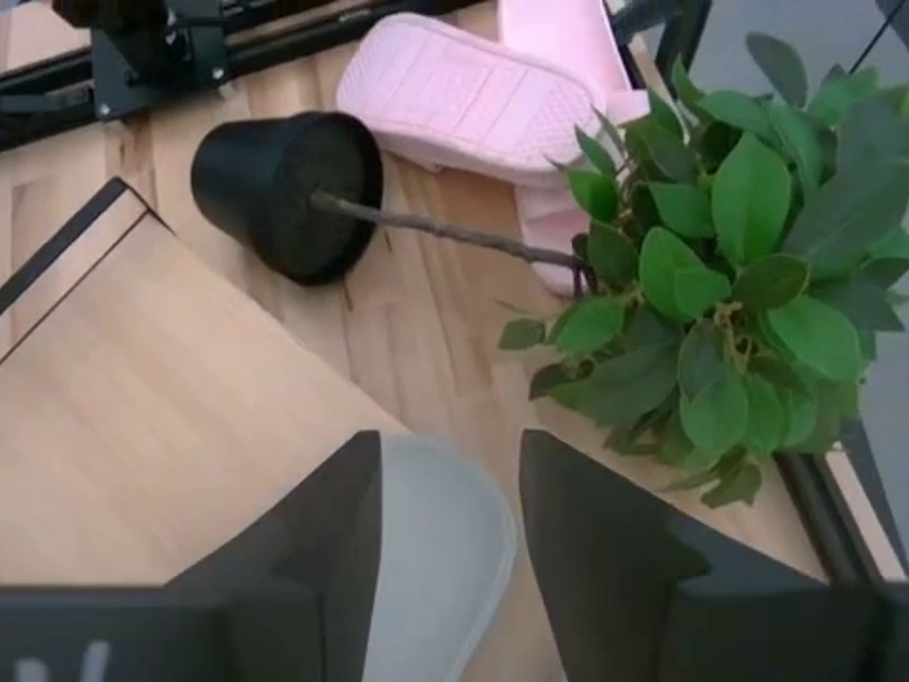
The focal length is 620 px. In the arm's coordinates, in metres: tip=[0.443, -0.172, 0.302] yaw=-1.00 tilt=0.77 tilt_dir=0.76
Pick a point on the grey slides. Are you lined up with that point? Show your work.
Grey slides: pixel (444, 540)
Spot straight below the gripper: (490, 529)
Offset right in the picture ≈ -0.017 m
Offset up in the picture ≈ -0.004 m
Picture right, in the arm's axes = (cos(yaw), sin(yaw)) = (cos(-1.00), sin(-1.00)) = (0.540, -0.841)
Picture up, in the arm's axes = (-sin(yaw), cos(yaw)) = (0.841, 0.540)
Move = offset right × picture right + offset up × picture up = -0.017 × (0.540, -0.841) + (-0.004) × (0.841, 0.540) = (-0.013, 0.012) m
Goal = tip + move = (0.443, -0.172) + (-0.013, 0.012) = (0.430, -0.160) m
Distance to move = √((-0.013)² + 0.012²) = 0.018 m
Lined up (within 0.02 m)? 0.018 < 0.02, so yes
